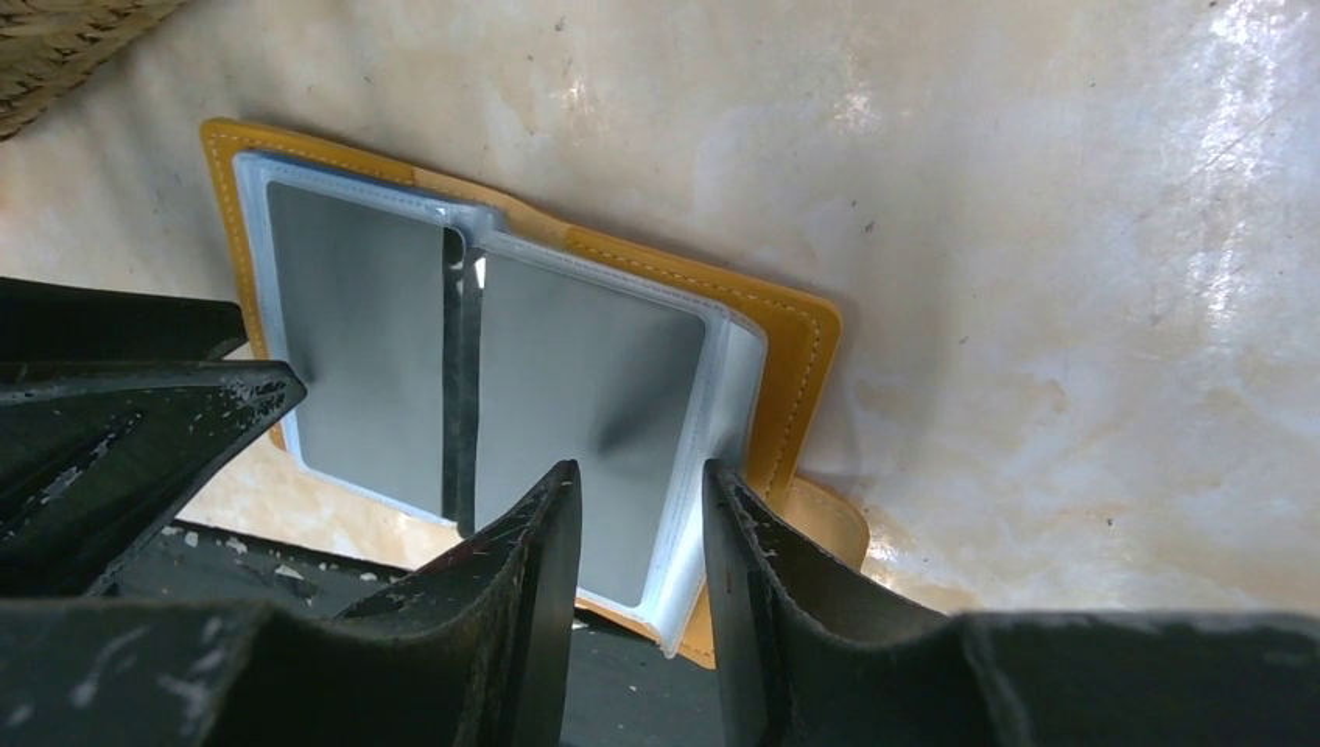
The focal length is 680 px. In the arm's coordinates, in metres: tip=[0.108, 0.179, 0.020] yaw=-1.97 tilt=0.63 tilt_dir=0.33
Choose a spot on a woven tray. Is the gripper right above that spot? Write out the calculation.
Woven tray: pixel (61, 35)
Going straight down, the gripper lands at: (647, 465)
Error right in the image ≈ -0.128 m
Error up in the image ≈ 0.088 m
Image right, in the arm's axes = (cos(yaw), sin(yaw)) = (cos(-1.97), sin(-1.97)) = (-0.389, -0.921)
Image up, in the arm's axes = (-sin(yaw), cos(yaw)) = (0.921, -0.389)
Move = error right · image right + error up · image up = -0.128 · (-0.389, -0.921) + 0.088 · (0.921, -0.389) = (0.131, 0.084) m
Goal = tip + move = (0.108, 0.179) + (0.131, 0.084) = (0.239, 0.263) m
Length of the move = √(0.131² + 0.084²) = 0.156 m
Lined up (within 0.02 m)? 0.156 ≥ 0.02, so no
